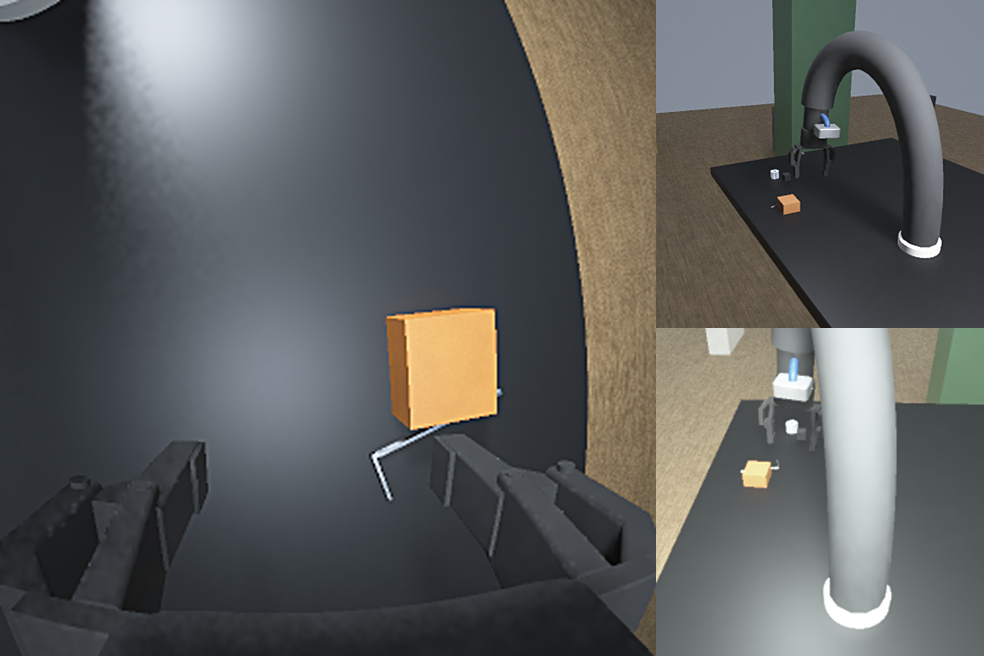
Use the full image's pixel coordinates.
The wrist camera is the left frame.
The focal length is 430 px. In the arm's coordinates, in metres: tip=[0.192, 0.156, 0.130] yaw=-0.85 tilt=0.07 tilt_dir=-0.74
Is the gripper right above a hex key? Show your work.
Hex key: at (399, 445)
Where the gripper would land: (297, 406)
Offset right in the picture ≈ 0.050 m
Offset up in the picture ≈ -0.022 m
Picture right, in the arm's axes = (cos(yaw), sin(yaw)) = (cos(-0.85), sin(-0.85)) = (0.660, -0.751)
Picture up, in the arm's axes = (-sin(yaw), cos(yaw)) = (0.751, 0.660)
Move = offset right × picture right + offset up × picture up = 0.050 × (0.660, -0.751) + (-0.022) × (0.751, 0.660) = (0.016, -0.052) m
Target = tip + move = (0.192, 0.156) + (0.016, -0.052) = (0.208, 0.104) m
Distance to move = √(0.016² + (-0.052)²) = 0.054 m
Lined up (within 0.02 m)? 0.054 ≥ 0.02, so no
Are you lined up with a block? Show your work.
Block: at (443, 366)
Where the gripper would land: (297, 406)
Offset right in the picture ≈ 0.061 m
Offset up in the picture ≈ 0.021 m
Picture right, in the arm's axes = (cos(yaw), sin(yaw)) = (cos(-0.85), sin(-0.85)) = (0.660, -0.751)
Picture up, in the arm's axes = (-sin(yaw), cos(yaw)) = (0.751, 0.660)
Move = offset right × picture right + offset up × picture up = 0.061 × (0.660, -0.751) + 0.021 × (0.751, 0.660) = (0.056, -0.032) m
Target = tip + move = (0.192, 0.156) + (0.056, -0.032) = (0.248, 0.124) m
Distance to move = √(0.056² + (-0.032)²) = 0.064 m
Lined up (within 0.02 m)? 0.064 ≥ 0.02, so no
